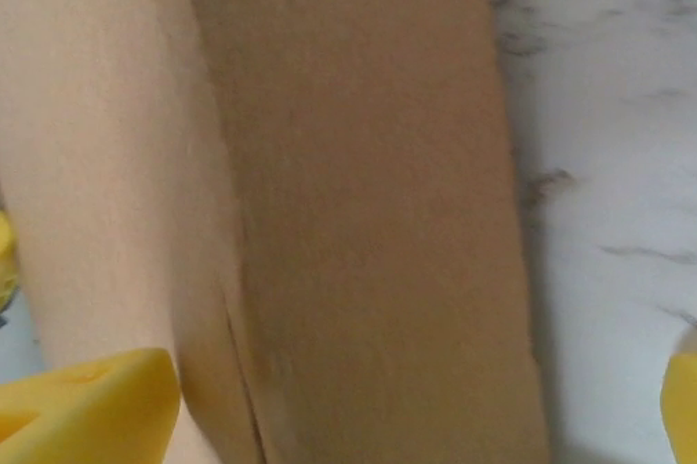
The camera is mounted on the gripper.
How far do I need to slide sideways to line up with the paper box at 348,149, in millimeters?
Left: 10 mm
